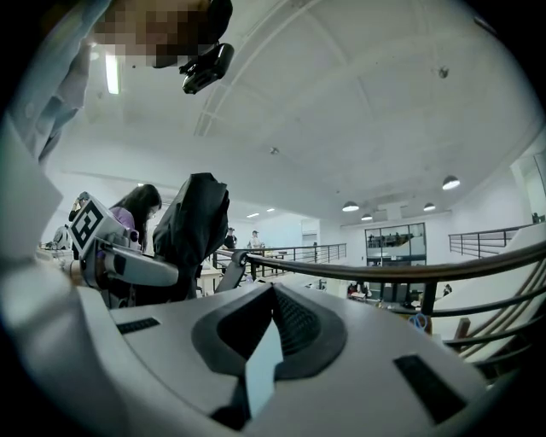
farthest of the umbrella at x=195, y=230 and the point at x=312, y=206: the point at x=312, y=206
nearest to cam (the point at x=296, y=122|the point at x=382, y=195): the point at x=296, y=122
depth at the point at x=373, y=137: 2.4 meters
the point at x=183, y=153 or the point at x=387, y=177 nearer camera: the point at x=183, y=153
distance camera to the point at x=195, y=156: 2.5 meters
